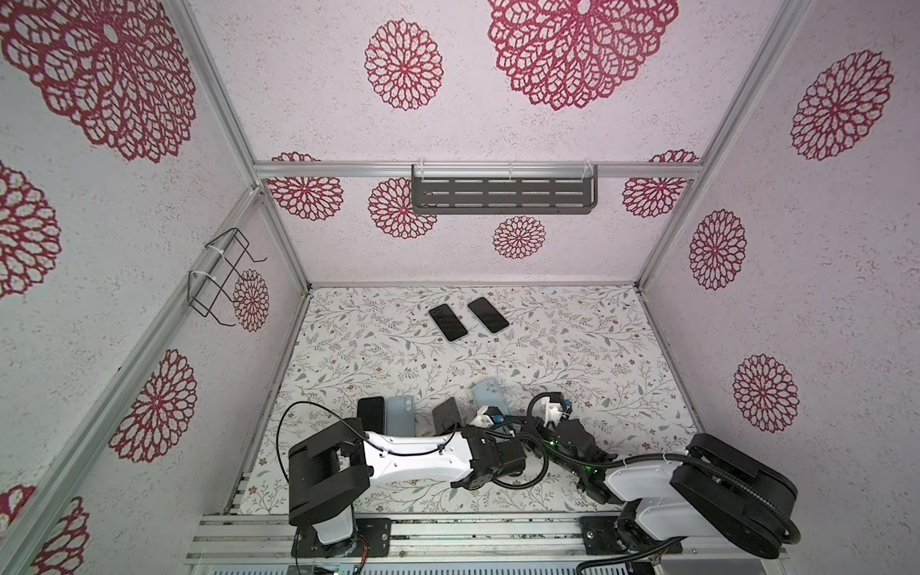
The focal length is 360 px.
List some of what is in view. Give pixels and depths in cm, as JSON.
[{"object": "phone in grey case", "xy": [451, 327], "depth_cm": 111.9}, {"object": "black phone", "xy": [489, 316], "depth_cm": 114.5}]
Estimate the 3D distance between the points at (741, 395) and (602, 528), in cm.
47.2
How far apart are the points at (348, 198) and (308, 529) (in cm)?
83.6
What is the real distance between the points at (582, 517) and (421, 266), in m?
0.858
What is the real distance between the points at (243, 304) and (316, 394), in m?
0.305
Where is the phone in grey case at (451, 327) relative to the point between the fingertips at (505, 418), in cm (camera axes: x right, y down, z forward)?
-13.4, -21.5, 26.0
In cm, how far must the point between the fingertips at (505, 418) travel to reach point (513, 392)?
13.3
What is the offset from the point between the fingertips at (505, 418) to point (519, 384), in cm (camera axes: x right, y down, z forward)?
5.8, -5.8, 13.7
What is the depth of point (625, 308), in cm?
117.6
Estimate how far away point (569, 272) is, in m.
1.259
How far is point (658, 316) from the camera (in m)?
1.208
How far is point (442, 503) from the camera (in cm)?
80.5
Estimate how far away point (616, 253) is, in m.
1.195
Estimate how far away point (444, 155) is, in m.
0.928
